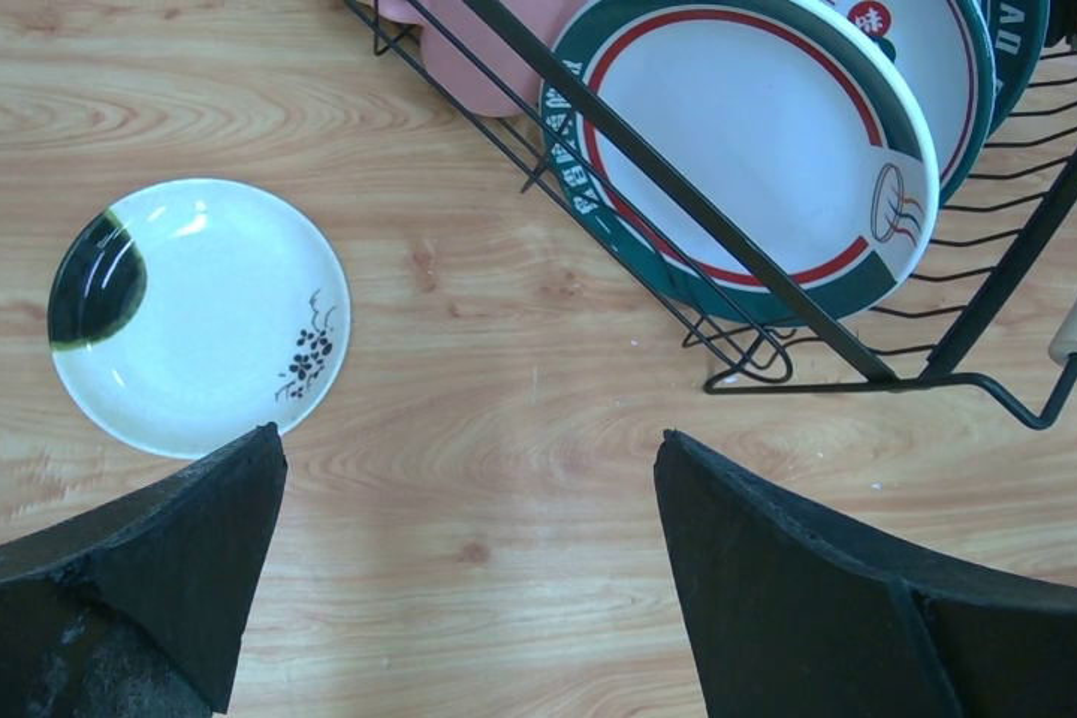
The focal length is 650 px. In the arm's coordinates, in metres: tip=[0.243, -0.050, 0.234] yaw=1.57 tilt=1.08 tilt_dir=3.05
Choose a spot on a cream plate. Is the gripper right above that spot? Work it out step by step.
Cream plate: at (201, 290)
Where the gripper would land: (400, 466)
Error right in the picture ~ -0.113 m
Error up in the picture ~ 0.094 m
Picture right, in the arm's axes = (cos(yaw), sin(yaw)) = (cos(1.57), sin(1.57)) = (0.001, 1.000)
Picture up, in the arm's axes = (-sin(yaw), cos(yaw)) = (-1.000, 0.001)
Move = error right * picture right + error up * picture up = -0.113 * (0.001, 1.000) + 0.094 * (-1.000, 0.001) = (-0.094, -0.113) m
Goal = tip + move = (0.243, -0.050) + (-0.094, -0.113) = (0.149, -0.163) m
Length of the move = sqrt((-0.094)**2 + (-0.113)**2) = 0.147 m
Lined up (within 0.02 m)? 0.147 >= 0.02, so no
